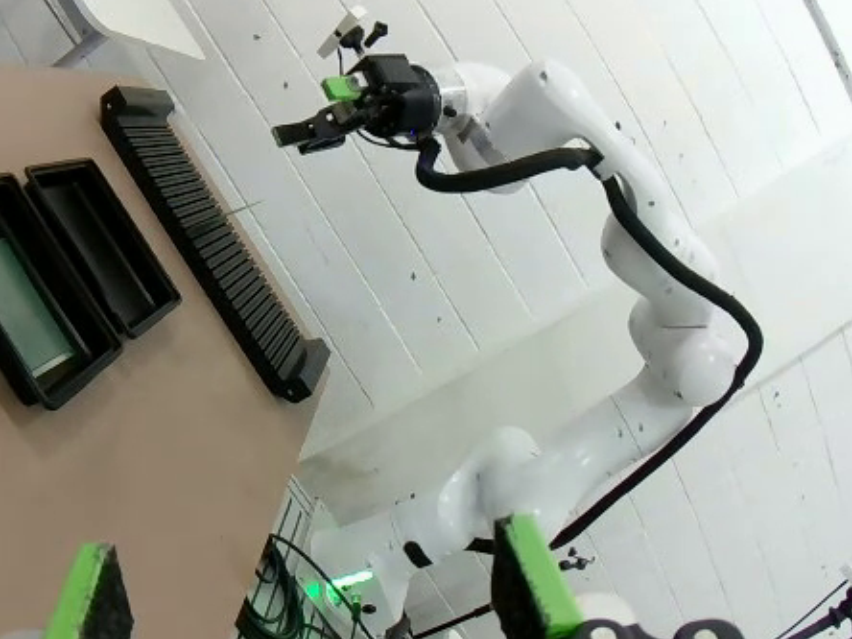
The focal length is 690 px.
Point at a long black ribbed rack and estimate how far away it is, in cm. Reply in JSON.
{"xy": [210, 236], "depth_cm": 91.2}
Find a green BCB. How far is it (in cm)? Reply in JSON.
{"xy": [22, 298], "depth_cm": 53.0}
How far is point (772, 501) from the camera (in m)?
1.957
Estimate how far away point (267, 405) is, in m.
0.860
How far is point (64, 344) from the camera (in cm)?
55.4
